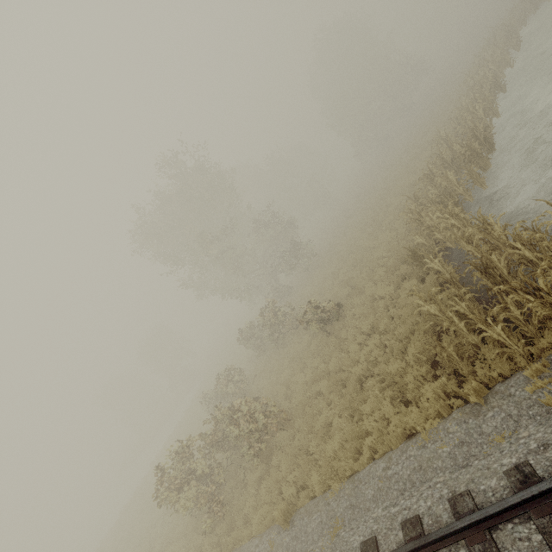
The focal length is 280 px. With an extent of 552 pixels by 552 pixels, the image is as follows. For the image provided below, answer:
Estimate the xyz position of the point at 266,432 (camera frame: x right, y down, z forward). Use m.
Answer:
(-0.41, 6.44, 11.35)

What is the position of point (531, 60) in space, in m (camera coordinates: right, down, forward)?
(16.42, -13.82, 17.72)

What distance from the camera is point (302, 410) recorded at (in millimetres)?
11195

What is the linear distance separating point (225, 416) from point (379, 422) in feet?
24.4

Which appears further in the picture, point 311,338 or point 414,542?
point 311,338

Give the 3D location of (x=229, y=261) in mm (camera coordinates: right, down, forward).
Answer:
(-3976, -1226, 23781)

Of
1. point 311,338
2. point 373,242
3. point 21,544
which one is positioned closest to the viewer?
point 311,338

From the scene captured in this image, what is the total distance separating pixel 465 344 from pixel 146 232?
24559 millimetres

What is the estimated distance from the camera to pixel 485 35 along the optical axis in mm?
34156

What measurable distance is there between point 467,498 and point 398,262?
10.4 metres

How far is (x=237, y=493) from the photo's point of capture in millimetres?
11172

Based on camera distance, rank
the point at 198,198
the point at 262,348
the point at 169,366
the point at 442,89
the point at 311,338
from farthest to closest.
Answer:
the point at 169,366, the point at 442,89, the point at 198,198, the point at 262,348, the point at 311,338

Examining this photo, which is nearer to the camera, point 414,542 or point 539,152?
point 414,542

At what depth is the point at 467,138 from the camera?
12484 millimetres

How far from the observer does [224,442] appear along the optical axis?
1243cm

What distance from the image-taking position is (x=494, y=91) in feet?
58.9

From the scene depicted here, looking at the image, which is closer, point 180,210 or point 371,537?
point 371,537

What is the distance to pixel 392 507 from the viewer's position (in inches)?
216

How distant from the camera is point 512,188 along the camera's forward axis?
1043 cm
